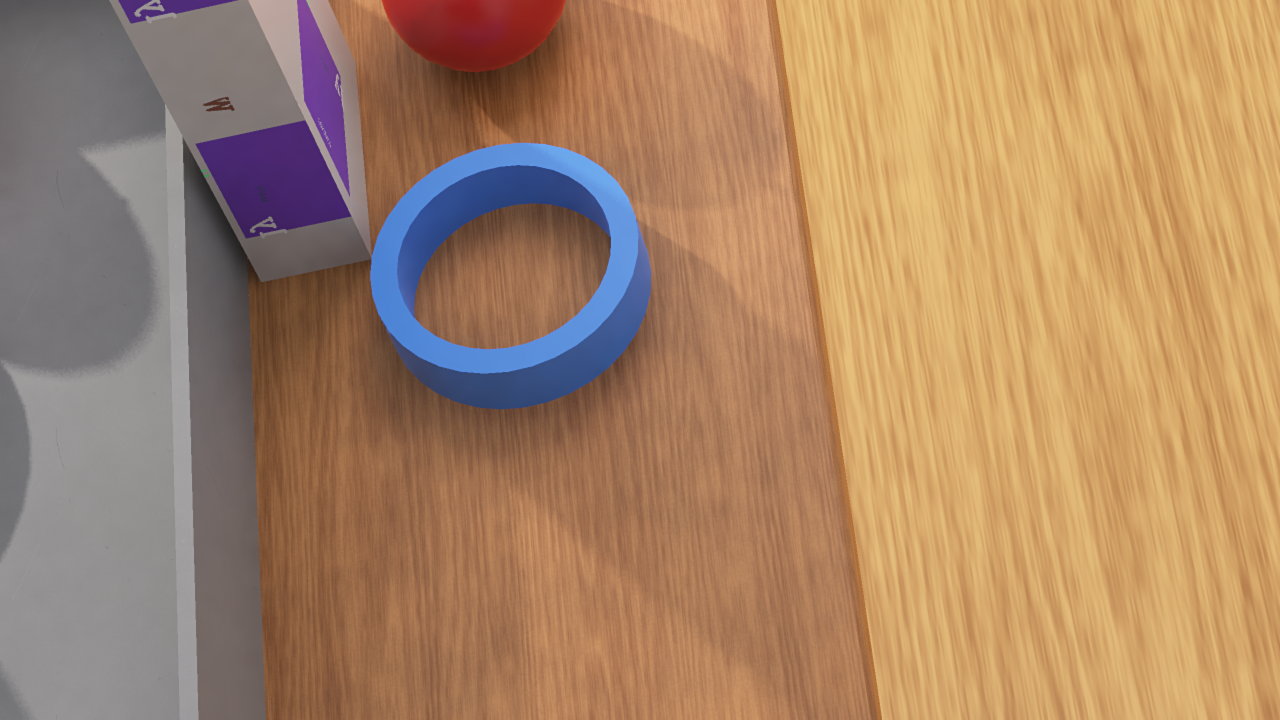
### Camera distance of the spot at pixel 240,238, in inches? Roughly is fine. Spell it out.
Forty-three inches.

### between the spot at pixel 819,17 and the spot at pixel 290,299 which is further from camera
The spot at pixel 819,17.

### What is the depth value of the spot at pixel 371,671, in inches? Roughly is fine. Spell it out.
Forty inches.

### How far off is the spot at pixel 499,698 from whoever took this picture, in inches? Roughly is fine. Spell it out.
Thirty-nine inches.

